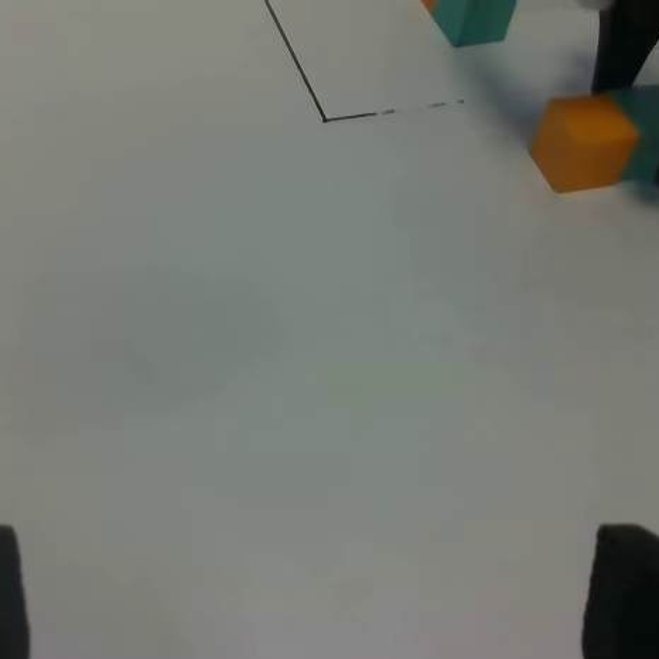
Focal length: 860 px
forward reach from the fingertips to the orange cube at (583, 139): 377 millimetres
